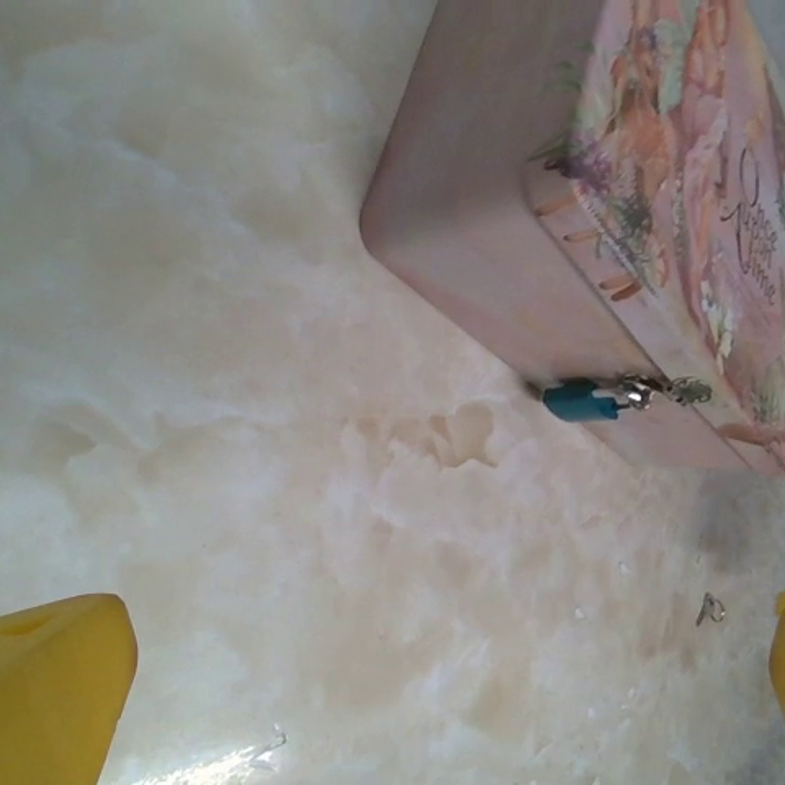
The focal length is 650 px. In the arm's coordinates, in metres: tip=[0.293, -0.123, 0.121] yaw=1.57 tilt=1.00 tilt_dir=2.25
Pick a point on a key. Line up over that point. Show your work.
Key: pixel (710, 610)
Where the gripper would land: (124, 557)
Error right in the picture ≈ 0.416 m
Error up in the picture ≈ -0.083 m
Picture right, in the arm's axes = (cos(yaw), sin(yaw)) = (cos(1.57), sin(1.57)) = (0.001, 1.000)
Picture up, in the arm's axes = (-sin(yaw), cos(yaw)) = (-1.000, 0.001)
Move = error right × picture right + error up × picture up = 0.416 × (0.001, 1.000) + (-0.083) × (-1.000, 0.001) = (0.083, 0.416) m
Goal = tip + move = (0.293, -0.123) + (0.083, 0.416) = (0.376, 0.293) m
Length of the move = √(0.083² + 0.416²) = 0.424 m
Lined up before the move (within 0.02 m)? 0.424 ≥ 0.02, so no
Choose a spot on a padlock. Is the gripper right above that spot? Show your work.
Padlock: pixel (583, 401)
Where the gripper would land: (124, 557)
Error right in the picture ≈ 0.170 m
Error up in the picture ≈ 0.050 m
Picture right, in the arm's axes = (cos(yaw), sin(yaw)) = (cos(1.57), sin(1.57)) = (0.001, 1.000)
Picture up, in the arm's axes = (-sin(yaw), cos(yaw)) = (-1.000, 0.001)
Move = error right × picture right + error up × picture up = 0.170 × (0.001, 1.000) + 0.050 × (-1.000, 0.001) = (-0.050, 0.170) m
Goal = tip + move = (0.293, -0.123) + (-0.050, 0.170) = (0.243, 0.047) m
Length of the move = √((-0.050)² + 0.170²) = 0.177 m
Lined up (within 0.02 m)? 0.177 ≥ 0.02, so no
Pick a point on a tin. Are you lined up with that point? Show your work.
Tin: pixel (654, 213)
Where the gripper would land: (124, 557)
Error right in the picture ≈ 0.123 m
Error up in the picture ≈ 0.105 m
Picture right, in the arm's axes = (cos(yaw), sin(yaw)) = (cos(1.57), sin(1.57)) = (0.001, 1.000)
Picture up, in the arm's axes = (-sin(yaw), cos(yaw)) = (-1.000, 0.001)
Move = error right × picture right + error up × picture up = 0.123 × (0.001, 1.000) + 0.105 × (-1.000, 0.001) = (-0.105, 0.123) m
Goal = tip + move = (0.293, -0.123) + (-0.105, 0.123) = (0.188, 0.000) m
Length of the move = √((-0.105)² + 0.123²) = 0.162 m
Lined up (within 0.02 m)? 0.162 ≥ 0.02, so no
